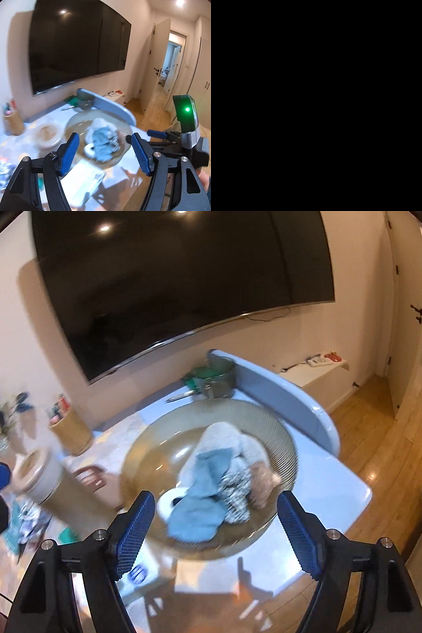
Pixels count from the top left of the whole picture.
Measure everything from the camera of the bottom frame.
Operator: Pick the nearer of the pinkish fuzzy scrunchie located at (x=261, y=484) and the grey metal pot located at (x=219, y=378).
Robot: The pinkish fuzzy scrunchie
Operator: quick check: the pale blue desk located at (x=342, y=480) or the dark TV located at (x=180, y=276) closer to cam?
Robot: The pale blue desk
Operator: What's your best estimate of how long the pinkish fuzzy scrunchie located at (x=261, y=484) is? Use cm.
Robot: About 6.1 cm
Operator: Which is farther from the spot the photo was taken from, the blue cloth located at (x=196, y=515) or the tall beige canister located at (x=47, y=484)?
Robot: The blue cloth
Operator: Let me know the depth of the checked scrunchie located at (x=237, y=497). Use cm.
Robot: About 26.3 cm
